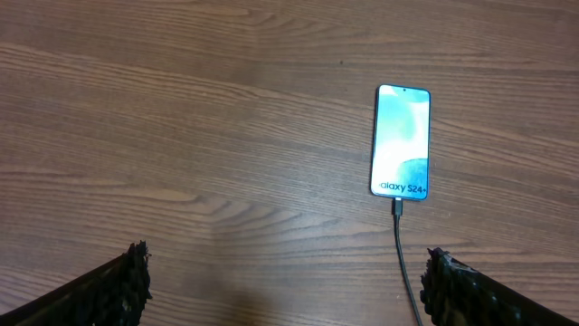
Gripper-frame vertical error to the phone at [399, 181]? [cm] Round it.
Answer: It's 12 cm down in the gripper's frame.
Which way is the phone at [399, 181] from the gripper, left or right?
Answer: Right for the phone at [399, 181].
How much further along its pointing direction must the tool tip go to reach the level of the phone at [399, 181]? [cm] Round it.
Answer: That'd be 27 cm.
